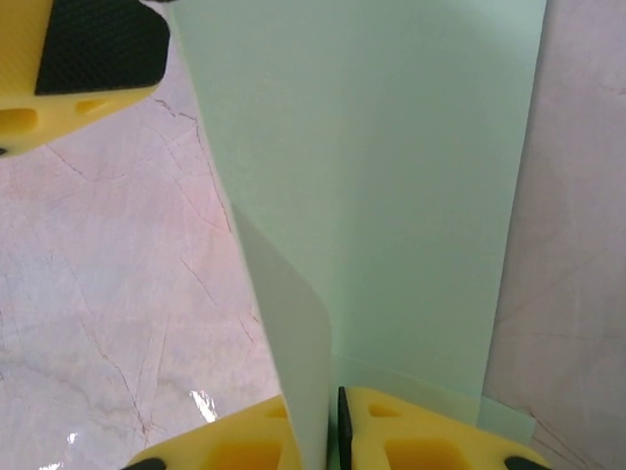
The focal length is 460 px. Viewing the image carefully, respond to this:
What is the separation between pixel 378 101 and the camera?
108 millimetres

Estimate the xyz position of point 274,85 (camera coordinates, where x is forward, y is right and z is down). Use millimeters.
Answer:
(133, -11, -43)

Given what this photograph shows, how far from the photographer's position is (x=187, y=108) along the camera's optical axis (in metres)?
0.159

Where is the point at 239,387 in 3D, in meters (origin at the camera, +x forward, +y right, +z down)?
(0.126, -0.020, 0.042)

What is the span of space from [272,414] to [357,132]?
6.7 centimetres

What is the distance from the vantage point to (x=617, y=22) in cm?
8.1

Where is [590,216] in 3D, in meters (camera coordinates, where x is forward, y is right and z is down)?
(0.080, 0.049, -0.003)

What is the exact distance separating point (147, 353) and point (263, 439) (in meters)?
0.097

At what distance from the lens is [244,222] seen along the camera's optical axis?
13.3cm

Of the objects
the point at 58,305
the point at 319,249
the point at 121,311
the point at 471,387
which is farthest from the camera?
the point at 58,305

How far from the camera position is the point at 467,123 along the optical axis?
94 millimetres

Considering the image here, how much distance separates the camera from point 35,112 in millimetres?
82

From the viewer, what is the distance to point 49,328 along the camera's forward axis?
0.654ft

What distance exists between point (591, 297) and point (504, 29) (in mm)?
56

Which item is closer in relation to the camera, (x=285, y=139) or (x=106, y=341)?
(x=285, y=139)

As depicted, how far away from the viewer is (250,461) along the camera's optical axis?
2.78 inches

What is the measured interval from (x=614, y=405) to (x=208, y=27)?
0.155 meters

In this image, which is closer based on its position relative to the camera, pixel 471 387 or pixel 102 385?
pixel 471 387

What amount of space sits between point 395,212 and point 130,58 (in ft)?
0.199

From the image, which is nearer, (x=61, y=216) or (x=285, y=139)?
(x=285, y=139)

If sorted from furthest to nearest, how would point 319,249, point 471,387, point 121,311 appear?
point 121,311, point 319,249, point 471,387

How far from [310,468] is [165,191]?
0.392 feet

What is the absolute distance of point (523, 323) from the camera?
0.084m
